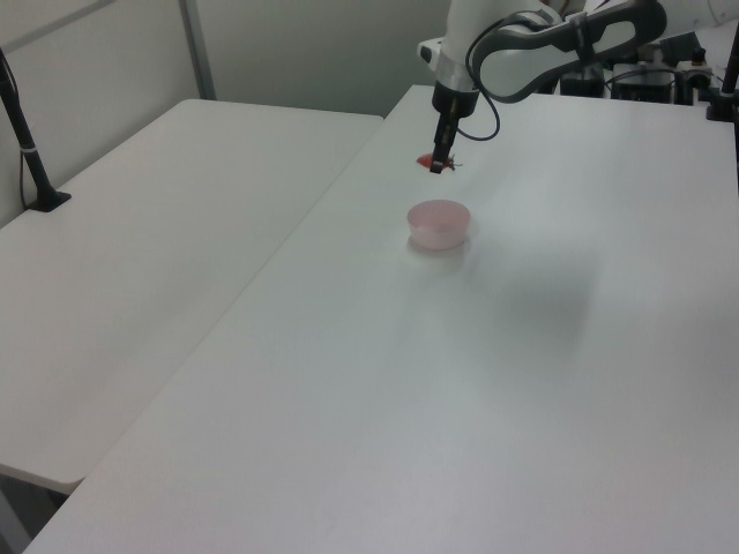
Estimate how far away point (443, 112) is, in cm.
116.8
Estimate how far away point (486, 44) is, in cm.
98.1
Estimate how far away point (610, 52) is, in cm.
91.7
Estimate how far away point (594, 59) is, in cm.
92.9
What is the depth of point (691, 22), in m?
0.891
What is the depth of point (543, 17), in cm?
101.7
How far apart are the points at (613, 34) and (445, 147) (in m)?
0.350
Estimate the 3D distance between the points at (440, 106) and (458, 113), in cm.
3.3
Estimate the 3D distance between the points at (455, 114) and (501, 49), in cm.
21.0
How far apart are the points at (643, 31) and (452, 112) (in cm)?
34.7
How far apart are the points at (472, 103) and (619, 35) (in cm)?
30.0
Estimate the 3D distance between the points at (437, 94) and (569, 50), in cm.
27.9
